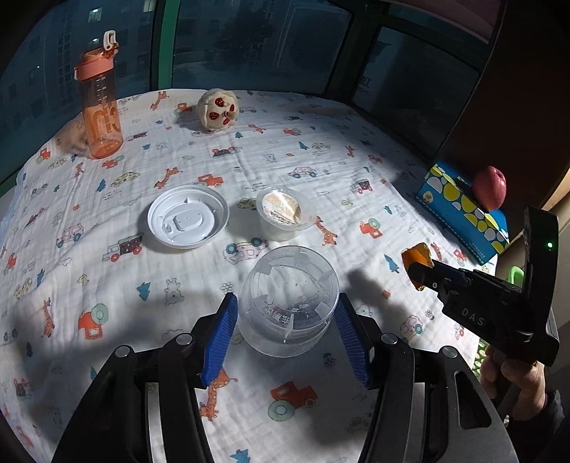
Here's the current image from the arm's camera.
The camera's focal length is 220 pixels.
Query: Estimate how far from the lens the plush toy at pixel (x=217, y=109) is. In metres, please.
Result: around 0.337 m
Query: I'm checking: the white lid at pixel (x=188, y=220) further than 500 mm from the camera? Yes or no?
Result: no
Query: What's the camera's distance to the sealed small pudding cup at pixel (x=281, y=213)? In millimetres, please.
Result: around 249 mm
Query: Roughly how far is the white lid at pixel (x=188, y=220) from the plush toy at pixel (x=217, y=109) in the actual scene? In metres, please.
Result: around 0.243 m
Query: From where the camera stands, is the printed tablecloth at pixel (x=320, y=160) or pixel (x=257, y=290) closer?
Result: pixel (x=257, y=290)
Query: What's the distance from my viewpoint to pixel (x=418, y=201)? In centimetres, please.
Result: around 38.4 cm
